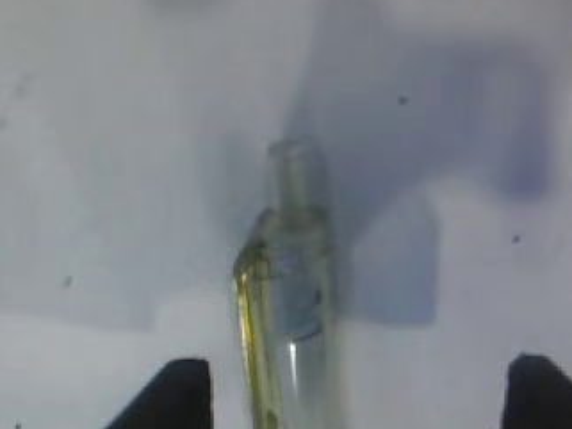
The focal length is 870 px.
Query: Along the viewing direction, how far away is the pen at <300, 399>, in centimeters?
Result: 14
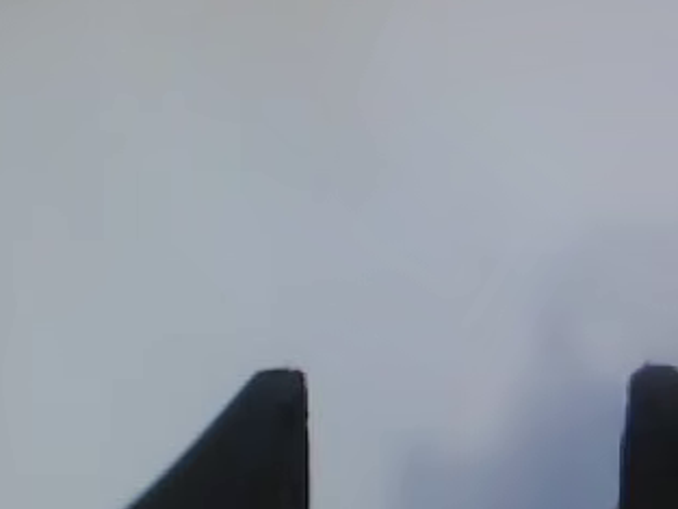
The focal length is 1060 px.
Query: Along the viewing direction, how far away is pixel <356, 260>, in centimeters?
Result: 37
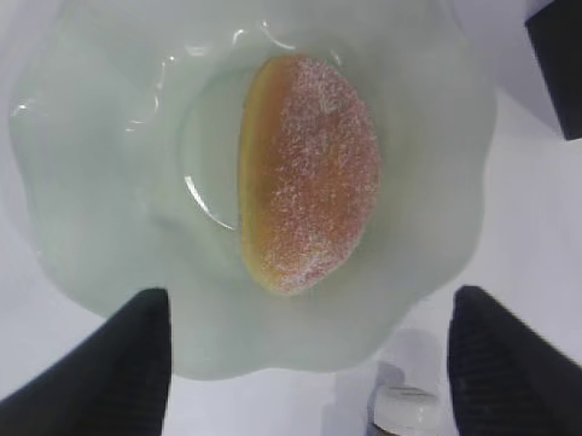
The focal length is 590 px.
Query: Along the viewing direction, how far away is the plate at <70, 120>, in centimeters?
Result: 28
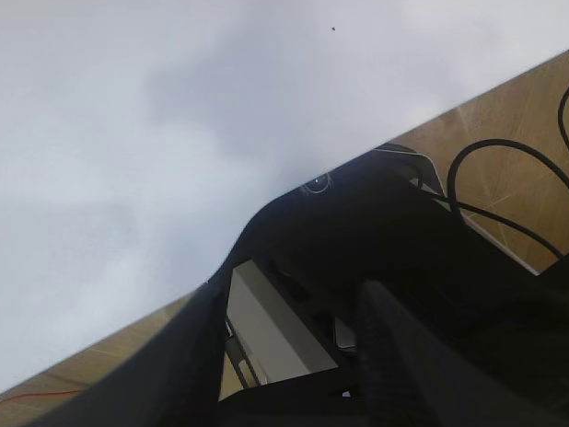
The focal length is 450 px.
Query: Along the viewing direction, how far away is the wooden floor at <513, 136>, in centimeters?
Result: 104
